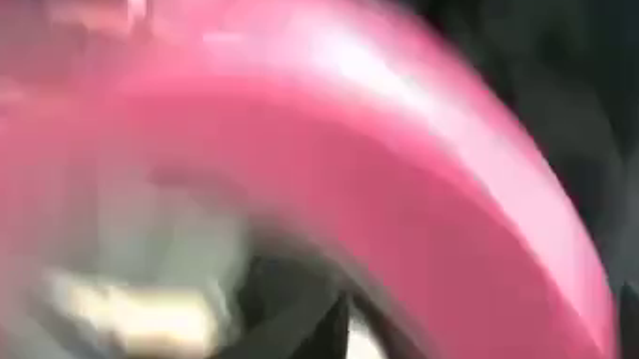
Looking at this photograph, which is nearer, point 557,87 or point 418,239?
point 418,239

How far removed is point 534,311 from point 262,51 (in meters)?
0.046

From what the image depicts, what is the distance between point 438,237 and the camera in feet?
0.235

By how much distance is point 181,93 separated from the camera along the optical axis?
78mm

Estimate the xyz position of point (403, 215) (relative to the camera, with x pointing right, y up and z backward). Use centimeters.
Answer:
(1.0, -0.4, -7.3)

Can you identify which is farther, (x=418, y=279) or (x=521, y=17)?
(x=521, y=17)

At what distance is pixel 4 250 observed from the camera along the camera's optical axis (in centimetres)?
10.3

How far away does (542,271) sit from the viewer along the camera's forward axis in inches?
2.81

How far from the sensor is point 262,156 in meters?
0.078

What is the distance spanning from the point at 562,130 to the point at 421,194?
0.092m

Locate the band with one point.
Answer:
(523, 279)

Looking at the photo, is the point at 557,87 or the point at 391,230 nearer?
the point at 391,230

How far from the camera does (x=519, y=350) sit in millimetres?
75

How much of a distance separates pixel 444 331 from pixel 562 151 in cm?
8.9

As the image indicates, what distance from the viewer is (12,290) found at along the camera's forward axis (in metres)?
0.110

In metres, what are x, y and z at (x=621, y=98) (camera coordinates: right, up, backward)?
(0.077, 0.021, -0.147)

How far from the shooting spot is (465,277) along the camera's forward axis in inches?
2.84
